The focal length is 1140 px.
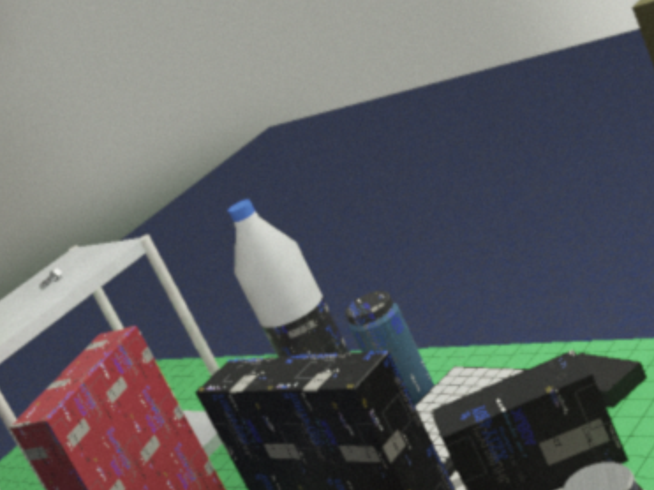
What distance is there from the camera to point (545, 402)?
1144mm

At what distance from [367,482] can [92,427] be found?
1.302 ft

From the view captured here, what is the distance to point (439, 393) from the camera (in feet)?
4.669

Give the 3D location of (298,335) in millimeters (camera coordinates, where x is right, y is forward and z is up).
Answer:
(-36, 1461, -116)

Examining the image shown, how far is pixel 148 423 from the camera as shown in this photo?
4.289 ft

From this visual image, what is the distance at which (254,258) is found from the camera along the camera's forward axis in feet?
4.707

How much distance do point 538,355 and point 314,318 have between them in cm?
27.8

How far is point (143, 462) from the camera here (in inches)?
50.57

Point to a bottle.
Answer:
[282, 288]

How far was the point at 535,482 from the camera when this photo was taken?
1170 mm

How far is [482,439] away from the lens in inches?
45.31

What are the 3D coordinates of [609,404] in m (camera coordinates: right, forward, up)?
(0.301, 1.271, -0.172)

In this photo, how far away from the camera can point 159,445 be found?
4.314ft
